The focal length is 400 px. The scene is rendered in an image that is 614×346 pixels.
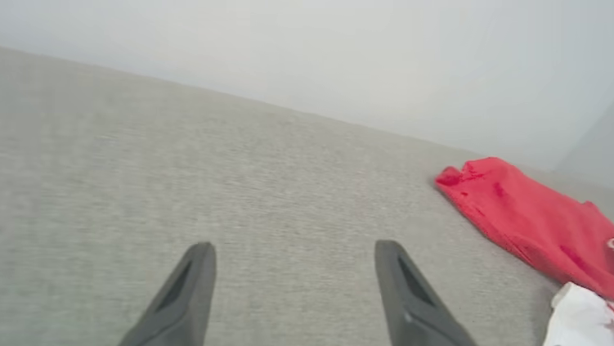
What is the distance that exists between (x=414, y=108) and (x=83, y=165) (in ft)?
1.676

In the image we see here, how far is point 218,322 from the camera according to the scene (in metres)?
0.187

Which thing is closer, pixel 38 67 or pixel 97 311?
pixel 97 311

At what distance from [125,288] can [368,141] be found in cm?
27.2

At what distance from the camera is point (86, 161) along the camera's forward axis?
247 mm

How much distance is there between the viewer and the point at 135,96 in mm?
328

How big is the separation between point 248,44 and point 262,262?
38.8cm

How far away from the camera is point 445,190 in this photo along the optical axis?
1.137 ft

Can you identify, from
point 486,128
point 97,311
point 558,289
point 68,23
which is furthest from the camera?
point 486,128

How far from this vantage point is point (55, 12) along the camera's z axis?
47.4 cm

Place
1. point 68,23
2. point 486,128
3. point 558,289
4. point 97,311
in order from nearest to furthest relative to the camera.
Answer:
point 97,311, point 558,289, point 68,23, point 486,128

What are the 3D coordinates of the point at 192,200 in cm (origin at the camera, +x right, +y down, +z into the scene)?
(-7.1, 1.7, 24.7)

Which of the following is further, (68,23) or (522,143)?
(522,143)

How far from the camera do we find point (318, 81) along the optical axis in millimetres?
588

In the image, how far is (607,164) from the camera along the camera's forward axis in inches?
34.54

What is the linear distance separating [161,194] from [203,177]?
3.4 cm

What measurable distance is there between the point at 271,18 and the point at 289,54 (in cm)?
5.2

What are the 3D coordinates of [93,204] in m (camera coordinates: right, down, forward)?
(-0.120, 0.018, 0.221)

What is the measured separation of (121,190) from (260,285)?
0.102 metres

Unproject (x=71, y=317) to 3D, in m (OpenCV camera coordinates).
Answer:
(-0.104, 0.064, 0.168)

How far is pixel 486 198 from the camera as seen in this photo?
0.351 m

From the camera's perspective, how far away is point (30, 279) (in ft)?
0.577

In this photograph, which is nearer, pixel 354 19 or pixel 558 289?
pixel 558 289
